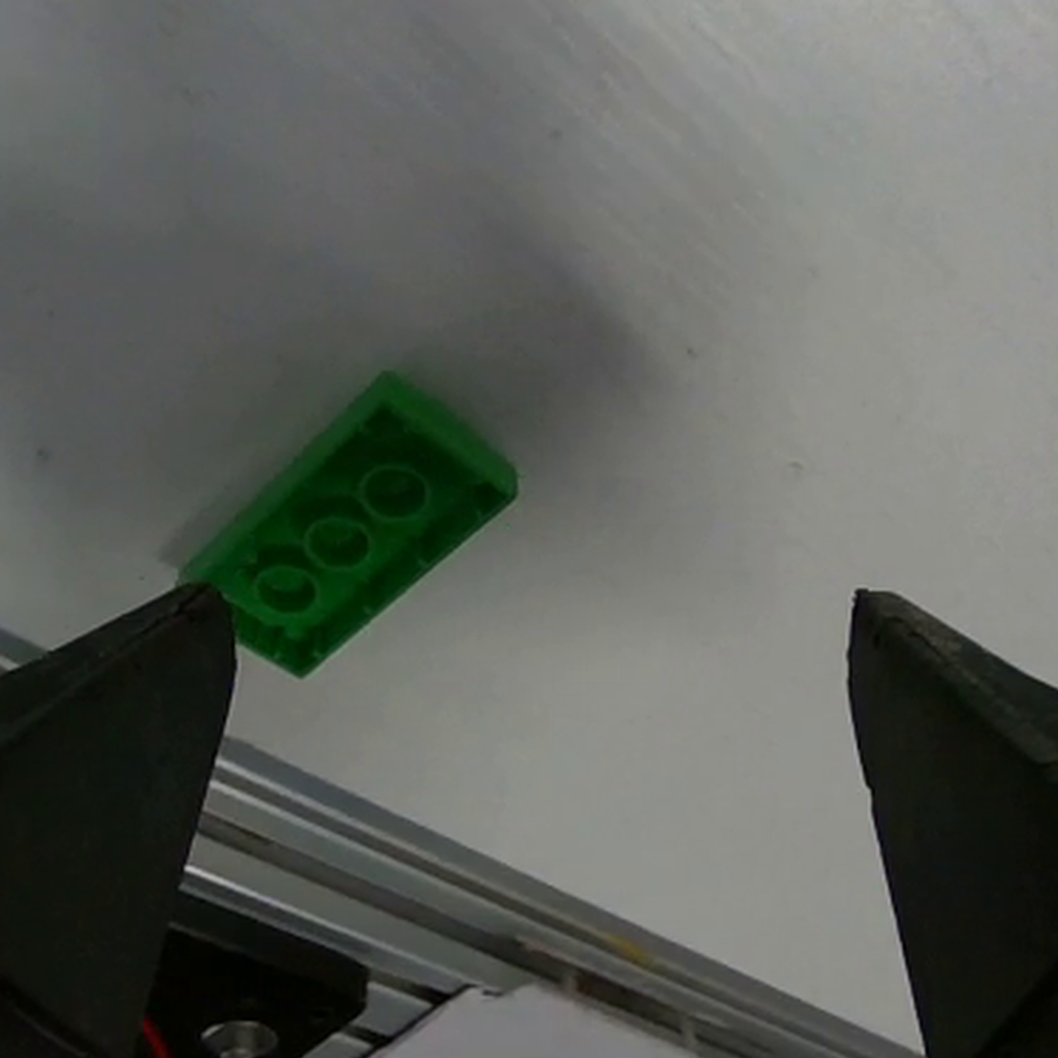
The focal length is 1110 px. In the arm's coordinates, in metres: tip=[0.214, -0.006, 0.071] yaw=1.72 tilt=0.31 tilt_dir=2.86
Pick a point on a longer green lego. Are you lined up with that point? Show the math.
Longer green lego: pixel (400, 479)
Going straight down, the gripper lands at: (502, 385)
Error right in the image ≈ -0.019 m
Error up in the image ≈ -0.015 m
Image right, in the arm's axes = (cos(yaw), sin(yaw)) = (cos(1.72), sin(1.72)) = (-0.149, 0.989)
Image up, in the arm's axes = (-sin(yaw), cos(yaw)) = (-0.989, -0.149)
Move = error right × image right + error up × image up = -0.019 × (-0.149, 0.989) + (-0.015) × (-0.989, -0.149) = (0.018, -0.017) m
New position = tip + move = (0.214, -0.006) + (0.018, -0.017) = (0.232, -0.023) m
Distance to move = √(0.018² + (-0.017)²) = 0.025 m
Lined up (within 0.02 m)? 0.025 ≥ 0.02, so no
